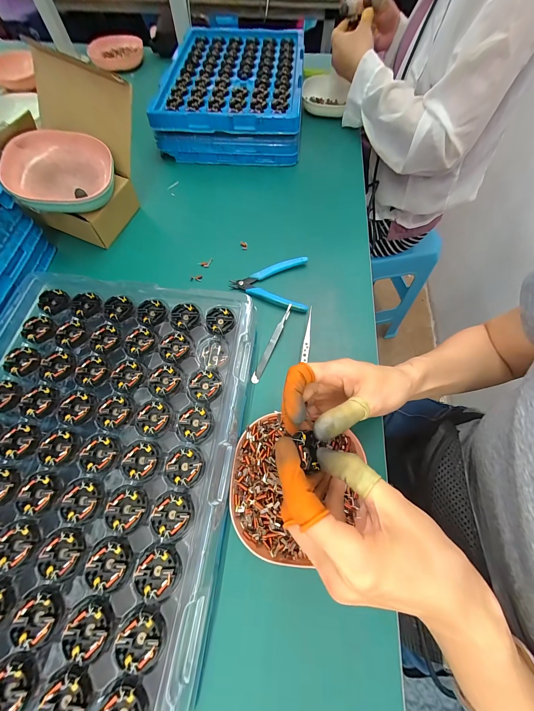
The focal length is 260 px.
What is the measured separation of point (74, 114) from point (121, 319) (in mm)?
401

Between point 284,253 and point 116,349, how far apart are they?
24.75 inches

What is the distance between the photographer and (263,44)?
22.54 inches

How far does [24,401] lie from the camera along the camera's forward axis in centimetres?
25.7

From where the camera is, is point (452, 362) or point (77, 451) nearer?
point (77, 451)

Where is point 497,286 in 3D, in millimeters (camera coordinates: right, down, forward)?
(768, -230, 865)

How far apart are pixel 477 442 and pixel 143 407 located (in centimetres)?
33.6

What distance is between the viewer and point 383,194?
0.578 meters

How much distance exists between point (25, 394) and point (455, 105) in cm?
69.7

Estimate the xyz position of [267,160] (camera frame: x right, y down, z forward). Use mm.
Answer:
(1, -376, 499)

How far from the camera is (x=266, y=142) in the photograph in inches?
18.67

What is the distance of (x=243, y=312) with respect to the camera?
1.005ft

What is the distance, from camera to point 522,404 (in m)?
0.217

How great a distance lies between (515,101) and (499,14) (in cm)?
14.2

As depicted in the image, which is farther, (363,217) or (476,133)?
(363,217)

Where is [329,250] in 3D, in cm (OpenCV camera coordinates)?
(19.8, -33.3, 81.7)

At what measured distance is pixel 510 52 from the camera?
35.7 centimetres

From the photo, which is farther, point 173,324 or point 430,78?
point 430,78

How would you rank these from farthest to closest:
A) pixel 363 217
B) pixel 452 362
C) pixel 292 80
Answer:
pixel 363 217, pixel 292 80, pixel 452 362

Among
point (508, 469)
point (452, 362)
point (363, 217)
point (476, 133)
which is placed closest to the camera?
point (508, 469)

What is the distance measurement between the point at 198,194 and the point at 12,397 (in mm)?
540

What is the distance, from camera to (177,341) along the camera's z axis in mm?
284

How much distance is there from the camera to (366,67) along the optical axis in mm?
427
